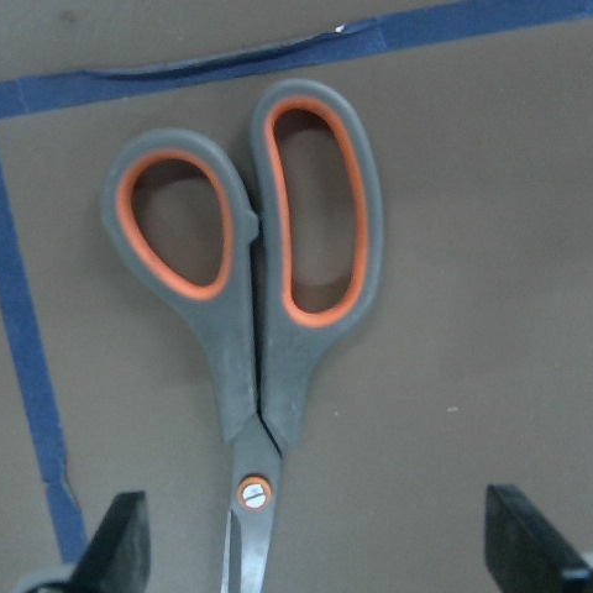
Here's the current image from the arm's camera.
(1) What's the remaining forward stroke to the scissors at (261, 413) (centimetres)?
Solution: Roughly 1.6 centimetres.
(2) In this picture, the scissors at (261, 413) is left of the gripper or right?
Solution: Left, as far as I can tell.
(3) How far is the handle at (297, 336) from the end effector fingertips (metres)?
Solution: Estimated at 0.048 metres.
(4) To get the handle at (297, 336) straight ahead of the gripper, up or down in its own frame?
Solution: Move up.
